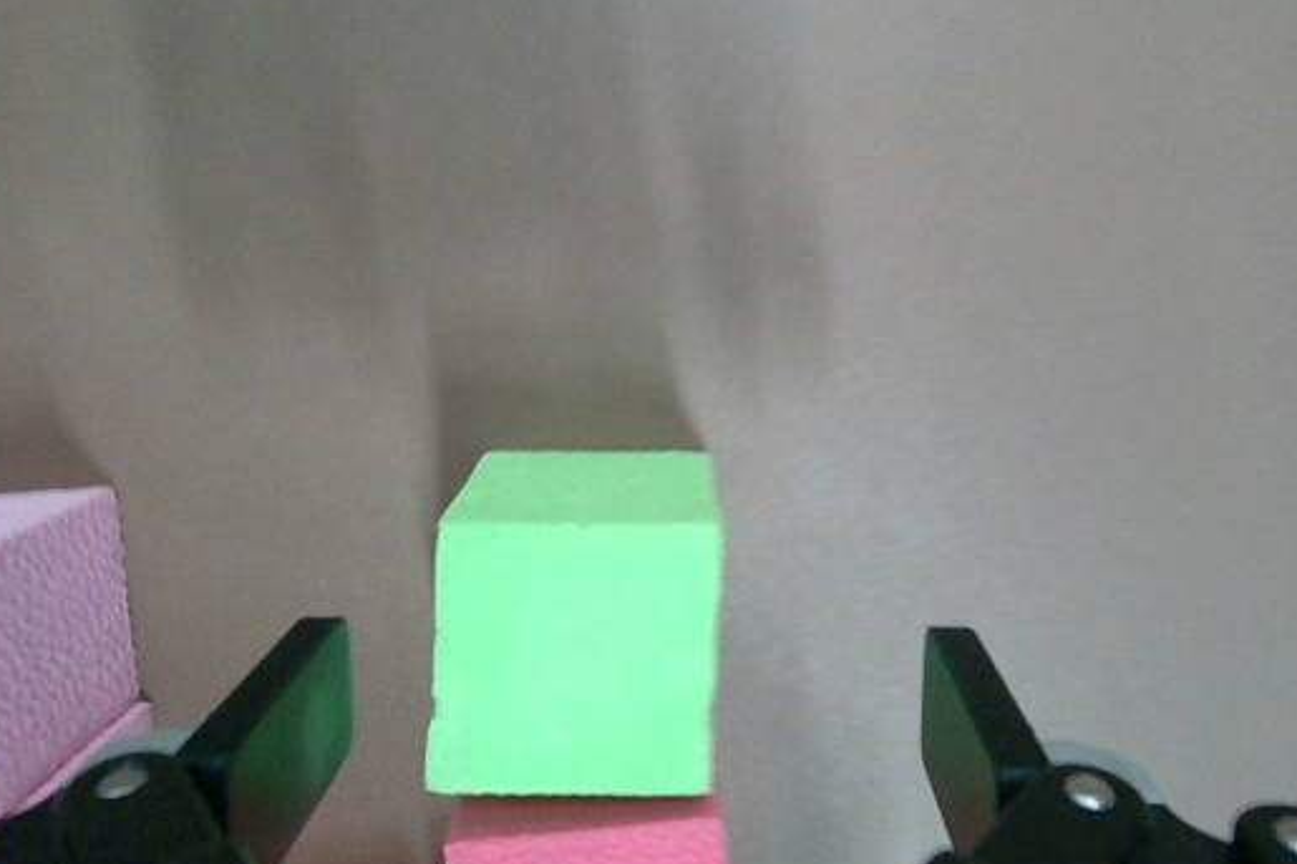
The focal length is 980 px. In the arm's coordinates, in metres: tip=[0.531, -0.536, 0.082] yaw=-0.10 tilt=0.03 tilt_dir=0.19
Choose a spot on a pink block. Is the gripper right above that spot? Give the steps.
Pink block: at (13, 668)
Going straight down, the gripper lands at: (642, 631)
Gap right in the picture ≈ -0.141 m
Gap up in the picture ≈ -0.019 m
Picture right, in the arm's axes = (cos(yaw), sin(yaw)) = (cos(-0.10), sin(-0.10)) = (0.995, -0.100)
Picture up, in the arm's axes = (-sin(yaw), cos(yaw)) = (0.100, 0.995)
Move = gap right × picture right + gap up × picture up = -0.141 × (0.995, -0.100) + (-0.019) × (0.100, 0.995) = (-0.142, -0.005) m
New position = tip + move = (0.531, -0.536) + (-0.142, -0.005) = (0.389, -0.541) m
Length of the move = √((-0.142)² + (-0.005)²) = 0.142 m
Lined up (within 0.02 m)? 0.142 ≥ 0.02, so no
